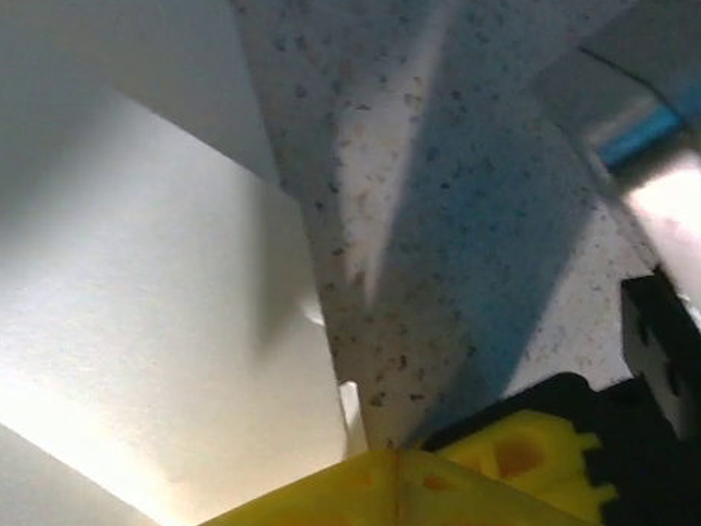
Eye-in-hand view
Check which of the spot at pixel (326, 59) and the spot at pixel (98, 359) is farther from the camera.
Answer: My answer is the spot at pixel (326, 59).
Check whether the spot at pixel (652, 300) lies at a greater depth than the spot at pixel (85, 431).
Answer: Yes
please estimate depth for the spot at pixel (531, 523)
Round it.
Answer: 7 cm.
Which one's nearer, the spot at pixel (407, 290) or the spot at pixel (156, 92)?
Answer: Going with the spot at pixel (156, 92).
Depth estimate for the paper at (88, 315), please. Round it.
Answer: 9 cm.
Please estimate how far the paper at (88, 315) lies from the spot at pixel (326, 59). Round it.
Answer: Around 6 cm, point to point.
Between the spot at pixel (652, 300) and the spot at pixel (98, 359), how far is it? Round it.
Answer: approx 11 cm
